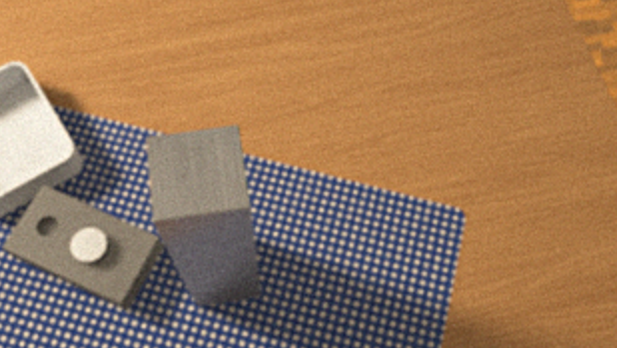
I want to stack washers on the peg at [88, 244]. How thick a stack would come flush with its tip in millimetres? 9
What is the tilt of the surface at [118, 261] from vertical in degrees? 89
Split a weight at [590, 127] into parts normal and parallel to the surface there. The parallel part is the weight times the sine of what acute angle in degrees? 0
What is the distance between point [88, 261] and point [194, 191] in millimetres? 200
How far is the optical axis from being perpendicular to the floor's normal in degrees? 64
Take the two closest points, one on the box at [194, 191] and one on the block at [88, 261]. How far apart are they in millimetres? 24
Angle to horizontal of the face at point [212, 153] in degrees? 0
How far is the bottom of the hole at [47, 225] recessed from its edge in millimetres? 7
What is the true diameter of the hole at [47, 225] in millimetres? 19
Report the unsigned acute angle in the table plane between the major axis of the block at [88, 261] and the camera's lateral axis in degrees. 24
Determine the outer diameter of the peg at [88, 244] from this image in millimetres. 30
